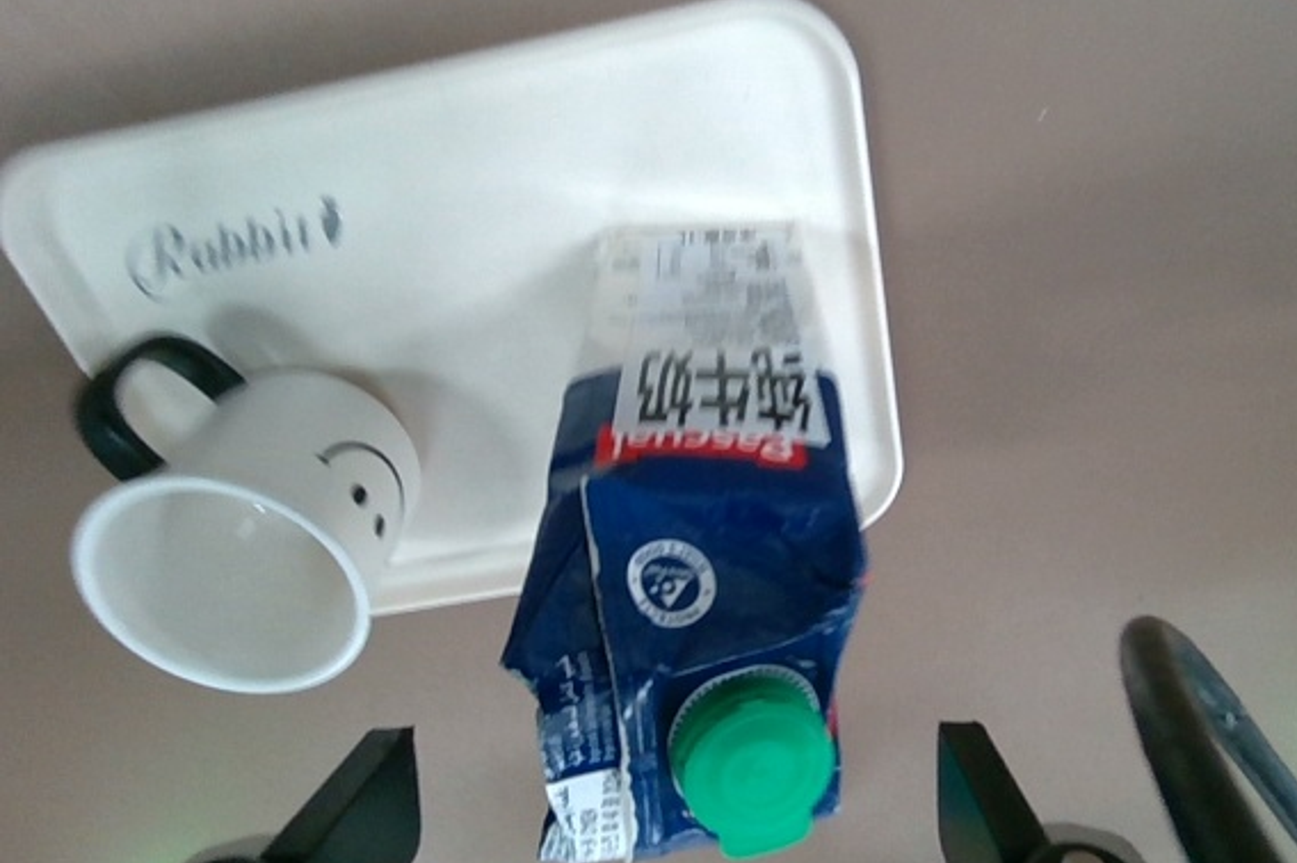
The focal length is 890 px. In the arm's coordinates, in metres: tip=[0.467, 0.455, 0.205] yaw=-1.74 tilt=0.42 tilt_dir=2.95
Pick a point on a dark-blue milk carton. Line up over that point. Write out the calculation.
Dark-blue milk carton: pixel (697, 597)
Spot straight below the gripper: (677, 738)
Gap right in the picture ≈ 0.004 m
Gap up in the picture ≈ 0.020 m
Picture right, in the arm's axes = (cos(yaw), sin(yaw)) = (cos(-1.74), sin(-1.74)) = (-0.168, -0.986)
Picture up, in the arm's axes = (-sin(yaw), cos(yaw)) = (0.986, -0.168)
Move = gap right · picture right + gap up · picture up = 0.004 · (-0.168, -0.986) + 0.020 · (0.986, -0.168) = (0.019, -0.007) m
Target = tip + move = (0.467, 0.455) + (0.019, -0.007) = (0.486, 0.448) m
Distance to move = √(0.019² + (-0.007)²) = 0.02025 m
Already lined up (within 0.02 m)? 0.02025 ≥ 0.02, so no
